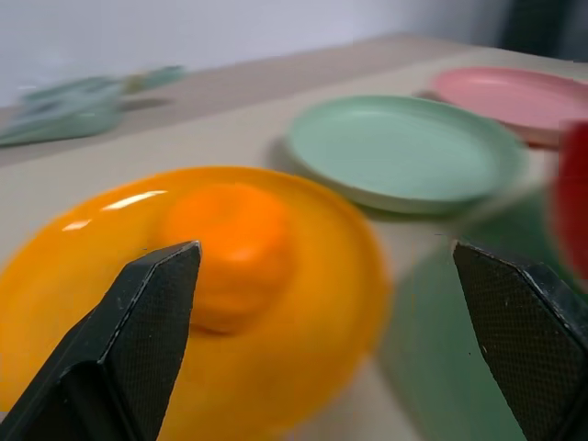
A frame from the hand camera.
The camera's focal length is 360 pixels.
Quick one: depth of the point at x=254, y=297, in centimeters?
Answer: 16.0
Compute the depth of the point at x=397, y=197 in camera coordinates. Use centimeters.
Answer: 23.2
If I'm looking through this camera, how far away is the point at x=265, y=201, in centimeters?
Answer: 17.5
the camera and the point at x=29, y=293 more than 10 centimetres apart?
Answer: Yes.
What's the distance to the point at x=279, y=348 from the camera position, in centimeters?
Answer: 16.7
How much distance separates the camera from the point at x=381, y=412, in centimeters?
Answer: 14.8
